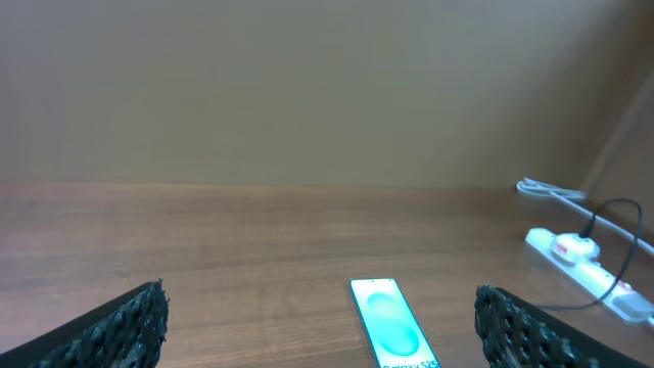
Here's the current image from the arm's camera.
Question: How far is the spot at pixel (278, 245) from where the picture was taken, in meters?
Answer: Looks like 0.513 meters.

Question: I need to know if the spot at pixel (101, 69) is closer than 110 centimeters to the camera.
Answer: yes

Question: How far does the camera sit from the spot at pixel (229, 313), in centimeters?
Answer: 38.7 centimeters, roughly.

